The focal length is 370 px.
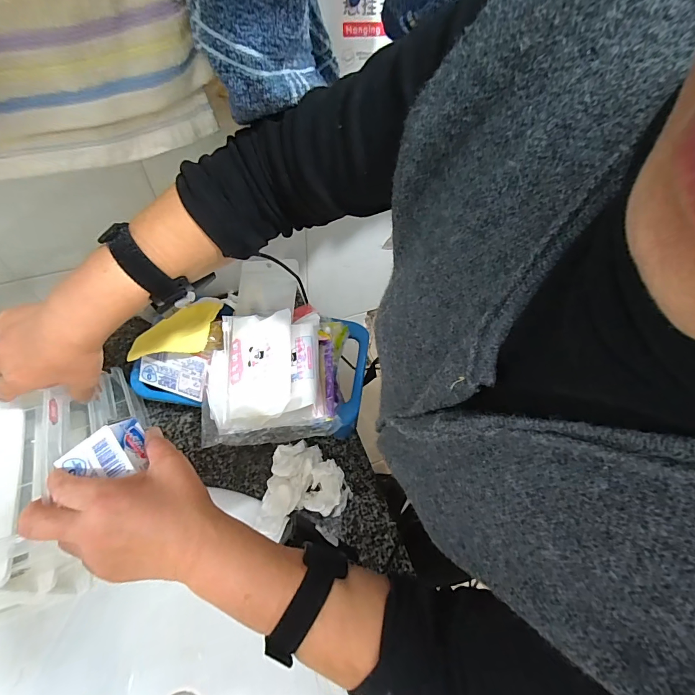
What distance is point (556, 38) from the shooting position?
158 millimetres

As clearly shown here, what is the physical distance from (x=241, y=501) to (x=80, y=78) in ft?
1.474

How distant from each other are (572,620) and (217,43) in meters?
0.371

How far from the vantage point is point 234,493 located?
494 millimetres

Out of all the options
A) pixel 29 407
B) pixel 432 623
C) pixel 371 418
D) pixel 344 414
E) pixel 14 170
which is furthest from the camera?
pixel 371 418

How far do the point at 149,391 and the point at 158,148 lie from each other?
322mm

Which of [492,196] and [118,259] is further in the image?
[118,259]

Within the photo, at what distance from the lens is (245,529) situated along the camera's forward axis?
28.8 centimetres

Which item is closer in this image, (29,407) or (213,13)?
(213,13)

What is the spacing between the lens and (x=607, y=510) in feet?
0.524

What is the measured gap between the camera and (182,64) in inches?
10.69

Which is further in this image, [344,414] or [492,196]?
[344,414]

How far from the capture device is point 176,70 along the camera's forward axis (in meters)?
0.272

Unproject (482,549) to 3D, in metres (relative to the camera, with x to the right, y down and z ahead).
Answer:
(0.086, 0.130, 0.240)

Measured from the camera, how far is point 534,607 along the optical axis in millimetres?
193

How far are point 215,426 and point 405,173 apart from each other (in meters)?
0.381

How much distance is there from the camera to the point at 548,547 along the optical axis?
0.605ft

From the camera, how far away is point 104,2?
232mm

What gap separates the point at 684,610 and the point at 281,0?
35.9cm

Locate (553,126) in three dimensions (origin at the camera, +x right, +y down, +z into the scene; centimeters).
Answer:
(8.9, -9.5, 16.1)

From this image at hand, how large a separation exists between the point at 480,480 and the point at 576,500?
6.2 cm

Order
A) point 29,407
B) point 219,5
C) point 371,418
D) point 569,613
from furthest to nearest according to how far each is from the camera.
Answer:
1. point 371,418
2. point 29,407
3. point 219,5
4. point 569,613

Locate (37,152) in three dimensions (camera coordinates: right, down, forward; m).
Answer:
(-0.241, -0.151, 0.290)
